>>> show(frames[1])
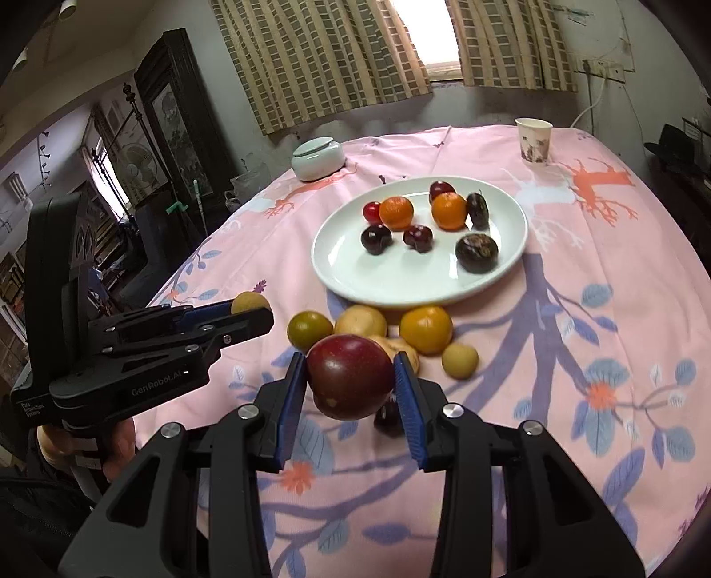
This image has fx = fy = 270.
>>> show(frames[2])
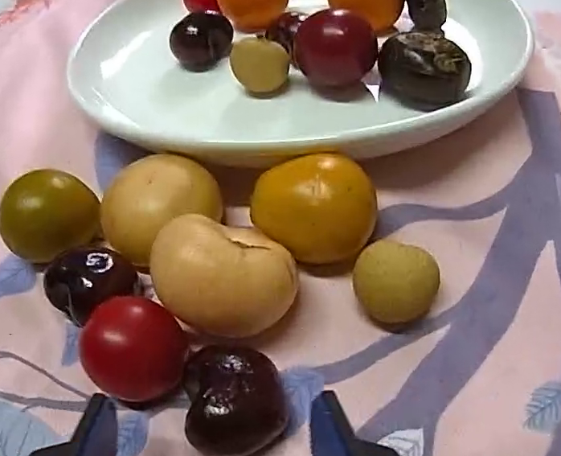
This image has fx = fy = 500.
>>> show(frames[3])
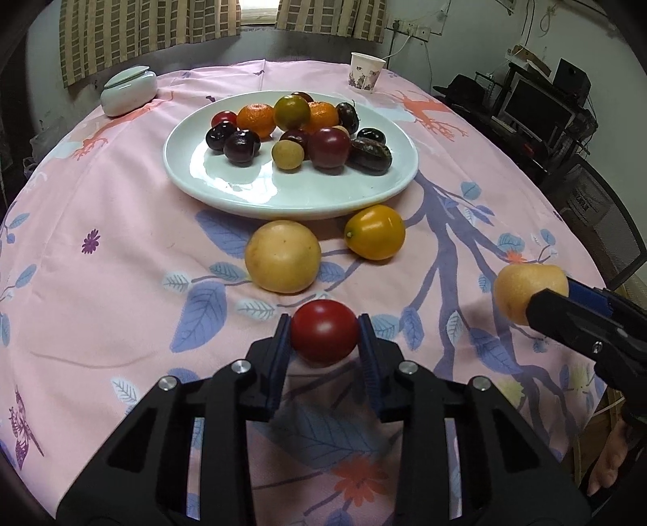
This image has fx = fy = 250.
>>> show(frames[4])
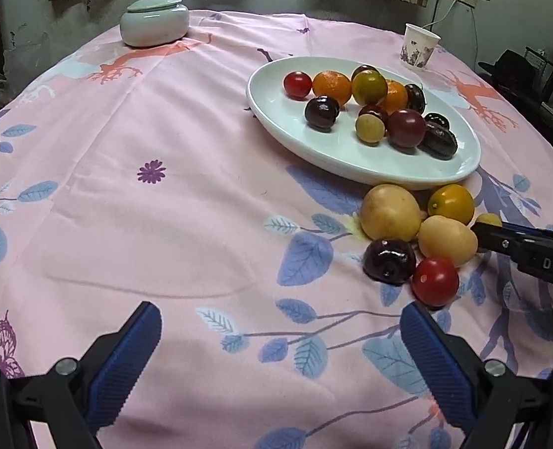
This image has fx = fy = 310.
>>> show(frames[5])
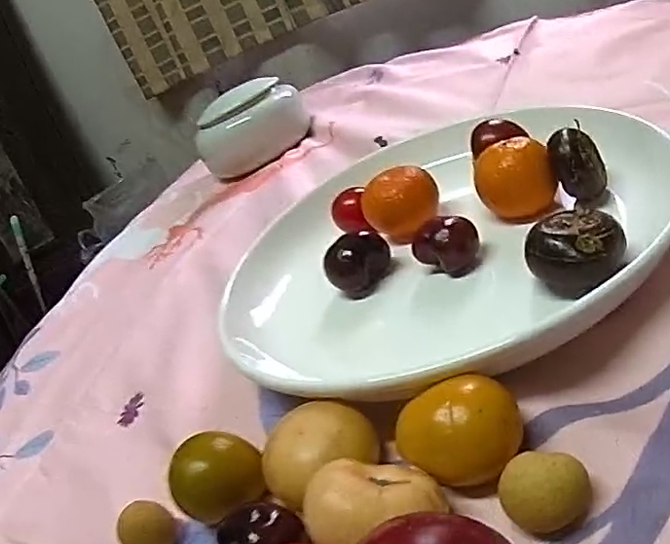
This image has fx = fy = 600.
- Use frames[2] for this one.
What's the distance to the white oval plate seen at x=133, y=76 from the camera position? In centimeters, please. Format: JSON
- {"estimate_cm": 27.2}
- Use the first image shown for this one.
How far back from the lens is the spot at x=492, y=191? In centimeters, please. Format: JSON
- {"estimate_cm": 30.8}
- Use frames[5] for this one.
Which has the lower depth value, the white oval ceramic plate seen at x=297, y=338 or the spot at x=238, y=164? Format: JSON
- {"estimate": "white oval ceramic plate seen at x=297, y=338"}
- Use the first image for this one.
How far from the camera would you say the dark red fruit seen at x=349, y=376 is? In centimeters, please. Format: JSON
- {"estimate_cm": 10.6}
